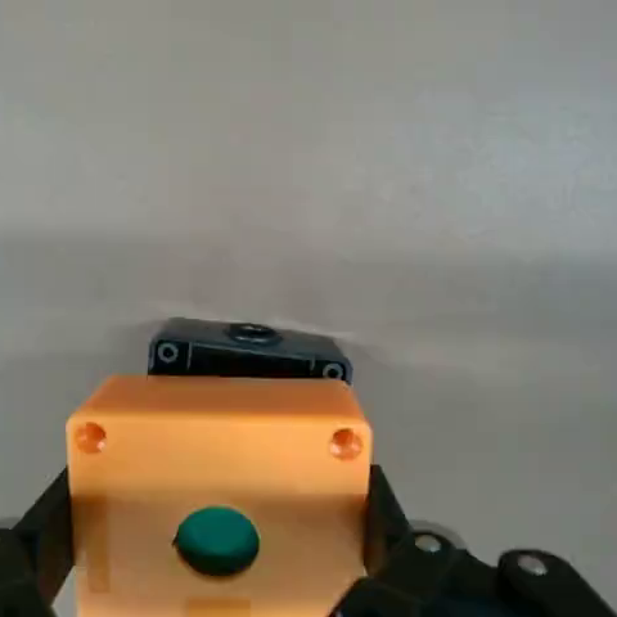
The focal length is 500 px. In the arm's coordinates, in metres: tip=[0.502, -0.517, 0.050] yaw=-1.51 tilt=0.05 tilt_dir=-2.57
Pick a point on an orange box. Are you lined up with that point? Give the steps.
Orange box: at (163, 449)
Spot straight below the gripper: (226, 477)
Gap right in the picture ≈ -0.015 m
Gap up in the picture ≈ 0.023 m
Picture right, in the arm's axes = (cos(yaw), sin(yaw)) = (cos(-1.51), sin(-1.51)) = (0.061, -0.998)
Picture up, in the arm's axes = (-sin(yaw), cos(yaw)) = (0.998, 0.061)
Move = gap right × picture right + gap up × picture up = -0.015 × (0.061, -0.998) + 0.023 × (0.998, 0.061) = (0.022, 0.016) m
Target = tip + move = (0.502, -0.517) + (0.022, 0.016) = (0.524, -0.501) m
Length of the move = √(0.022² + 0.016²) = 0.027 m
Lined up (within 0.02 m)? 0.027 ≥ 0.02, so no
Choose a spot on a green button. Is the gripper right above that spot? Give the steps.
Green button: at (217, 540)
Spot straight below the gripper: (226, 477)
Gap right in the picture ≈ -0.001 m
Gap up in the picture ≈ -0.003 m
Picture right, in the arm's axes = (cos(yaw), sin(yaw)) = (cos(-1.51), sin(-1.51)) = (0.061, -0.998)
Picture up, in the arm's axes = (-sin(yaw), cos(yaw)) = (0.998, 0.061)
Move = gap right × picture right + gap up × picture up = -0.001 × (0.061, -0.998) + (-0.003) × (0.998, 0.061) = (-0.003, 0.001) m
Target = tip + move = (0.502, -0.517) + (-0.003, 0.001) = (0.499, -0.516) m
Length of the move = √((-0.003)² + 0.001²) = 0.003 m
Lined up (within 0.02 m)? 0.003 < 0.02, so yes
